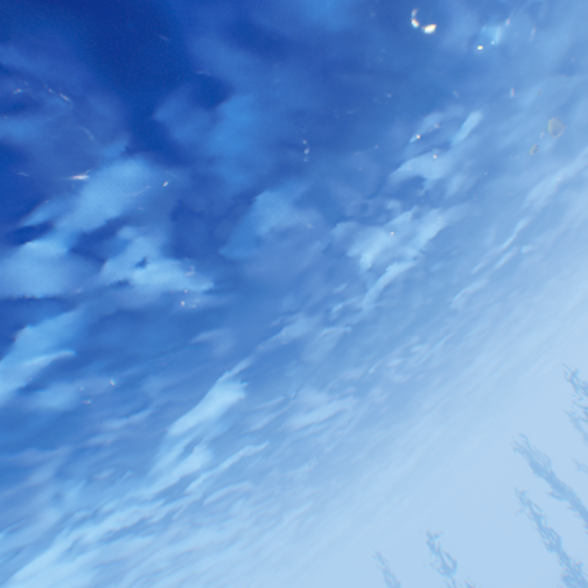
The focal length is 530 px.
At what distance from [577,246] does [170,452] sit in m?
22.2

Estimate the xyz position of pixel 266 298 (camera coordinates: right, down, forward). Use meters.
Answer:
(-0.67, 0.03, 13.22)

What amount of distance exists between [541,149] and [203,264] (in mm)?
11448

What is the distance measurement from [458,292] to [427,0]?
14.5 meters

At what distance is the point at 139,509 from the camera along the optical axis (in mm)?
18938

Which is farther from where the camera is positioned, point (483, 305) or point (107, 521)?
point (483, 305)

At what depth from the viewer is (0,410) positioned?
425 inches

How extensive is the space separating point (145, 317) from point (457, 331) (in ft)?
59.6

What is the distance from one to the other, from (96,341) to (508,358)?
3400 cm

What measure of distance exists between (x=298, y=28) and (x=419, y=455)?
4413 centimetres

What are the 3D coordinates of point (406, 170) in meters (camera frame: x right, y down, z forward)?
(2.71, -3.02, 12.33)

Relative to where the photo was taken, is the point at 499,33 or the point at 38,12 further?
the point at 499,33

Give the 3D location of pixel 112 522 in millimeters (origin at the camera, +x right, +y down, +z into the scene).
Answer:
(-5719, 7024, 18468)

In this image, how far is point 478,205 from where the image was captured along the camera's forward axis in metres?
16.2

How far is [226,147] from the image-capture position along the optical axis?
865 centimetres

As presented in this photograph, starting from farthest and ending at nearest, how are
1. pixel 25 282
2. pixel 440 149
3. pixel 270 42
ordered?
pixel 440 149, pixel 25 282, pixel 270 42

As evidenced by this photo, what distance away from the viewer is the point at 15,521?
1460 cm

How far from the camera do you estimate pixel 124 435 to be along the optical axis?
14.4m

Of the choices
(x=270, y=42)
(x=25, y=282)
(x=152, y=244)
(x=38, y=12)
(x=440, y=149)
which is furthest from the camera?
(x=440, y=149)

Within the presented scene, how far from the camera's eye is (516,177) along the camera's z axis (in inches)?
640

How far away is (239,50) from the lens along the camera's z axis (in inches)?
287

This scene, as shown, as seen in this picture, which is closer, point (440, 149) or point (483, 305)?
point (440, 149)

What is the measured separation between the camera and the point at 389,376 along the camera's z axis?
24.5 meters
